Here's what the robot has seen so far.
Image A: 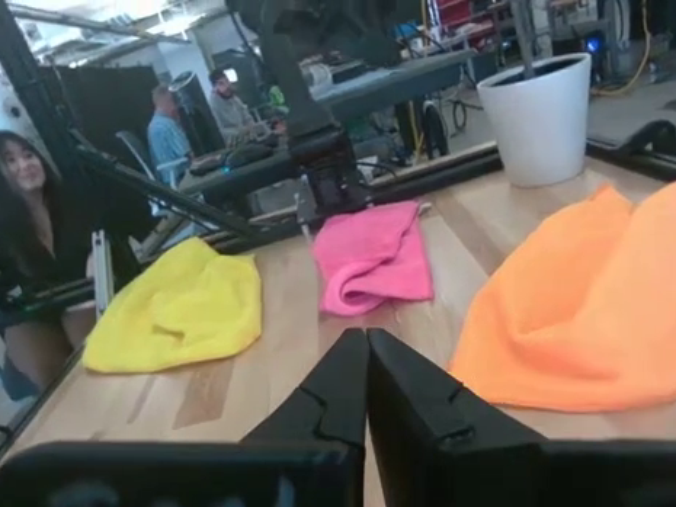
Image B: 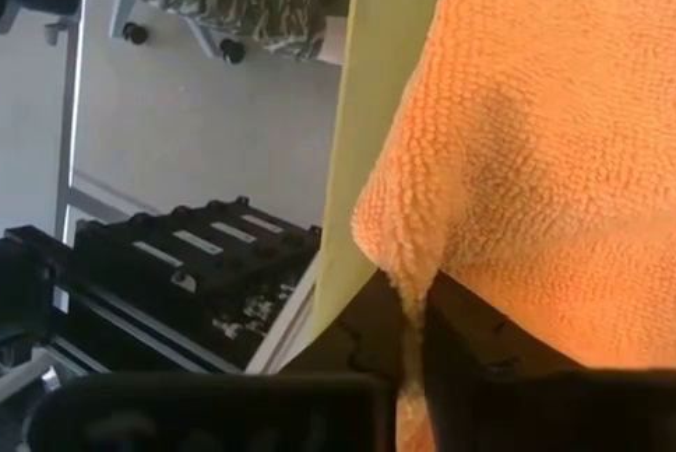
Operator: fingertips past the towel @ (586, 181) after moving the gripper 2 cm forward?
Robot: Yep
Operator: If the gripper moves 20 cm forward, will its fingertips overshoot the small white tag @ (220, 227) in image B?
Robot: Nope
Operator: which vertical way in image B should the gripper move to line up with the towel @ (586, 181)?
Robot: Up
